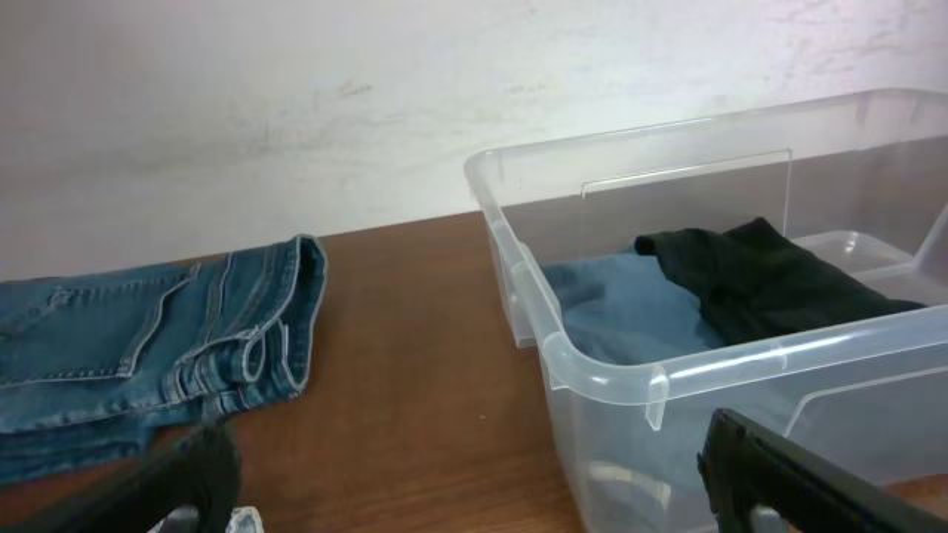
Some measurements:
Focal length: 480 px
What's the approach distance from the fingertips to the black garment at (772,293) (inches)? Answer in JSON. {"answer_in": 8.4}
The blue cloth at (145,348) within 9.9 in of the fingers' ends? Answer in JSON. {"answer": false}
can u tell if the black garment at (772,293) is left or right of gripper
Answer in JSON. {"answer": "right"}
